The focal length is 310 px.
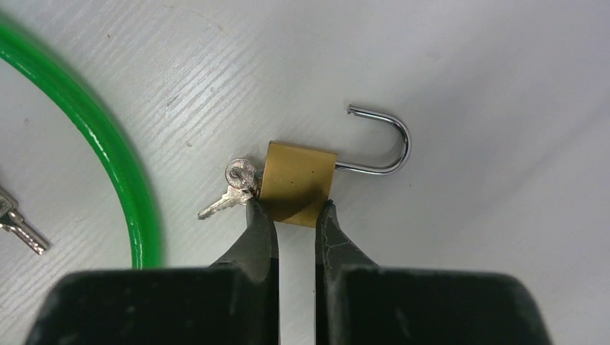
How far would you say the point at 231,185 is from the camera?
151 millimetres

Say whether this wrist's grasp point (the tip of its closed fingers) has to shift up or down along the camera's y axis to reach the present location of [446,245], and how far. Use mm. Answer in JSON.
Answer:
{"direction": "down", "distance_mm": 21}

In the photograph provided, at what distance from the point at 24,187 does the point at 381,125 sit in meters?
0.179

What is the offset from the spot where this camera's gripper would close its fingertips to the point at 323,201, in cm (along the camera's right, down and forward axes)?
(1.1, -0.4, -0.6)

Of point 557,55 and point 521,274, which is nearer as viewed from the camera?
point 521,274

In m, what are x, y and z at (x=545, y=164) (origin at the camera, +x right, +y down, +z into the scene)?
(0.121, -0.004, 0.154)

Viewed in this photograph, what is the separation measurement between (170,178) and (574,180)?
202 millimetres

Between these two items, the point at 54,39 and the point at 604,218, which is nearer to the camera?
the point at 54,39

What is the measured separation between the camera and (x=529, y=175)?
0.507 feet

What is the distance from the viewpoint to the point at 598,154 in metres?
0.153

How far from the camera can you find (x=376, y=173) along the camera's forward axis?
5.99 inches

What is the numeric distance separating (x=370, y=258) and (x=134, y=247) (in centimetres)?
12.3

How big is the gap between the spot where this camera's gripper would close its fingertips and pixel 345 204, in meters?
0.024

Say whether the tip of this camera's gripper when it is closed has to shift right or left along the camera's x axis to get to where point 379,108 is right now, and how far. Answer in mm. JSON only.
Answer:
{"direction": "right", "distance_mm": 38}

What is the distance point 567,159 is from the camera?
6.03 inches

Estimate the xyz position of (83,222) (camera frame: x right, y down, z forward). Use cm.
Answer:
(-11.2, 2.5, 15.7)

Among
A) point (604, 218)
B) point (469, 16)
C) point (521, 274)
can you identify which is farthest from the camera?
point (604, 218)

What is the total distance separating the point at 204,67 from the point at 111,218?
89mm

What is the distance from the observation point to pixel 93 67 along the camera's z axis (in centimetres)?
14.2

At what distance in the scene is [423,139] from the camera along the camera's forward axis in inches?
5.91

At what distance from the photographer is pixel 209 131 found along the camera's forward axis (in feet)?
0.486

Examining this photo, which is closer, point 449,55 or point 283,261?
point 449,55

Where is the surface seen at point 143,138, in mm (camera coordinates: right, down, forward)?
(-77, -17, 149)

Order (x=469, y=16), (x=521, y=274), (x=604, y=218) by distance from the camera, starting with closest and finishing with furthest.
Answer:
(x=521, y=274)
(x=469, y=16)
(x=604, y=218)

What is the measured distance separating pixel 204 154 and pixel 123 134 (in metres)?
0.040

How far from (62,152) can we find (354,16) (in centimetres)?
15.3

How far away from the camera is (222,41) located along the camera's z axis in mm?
140
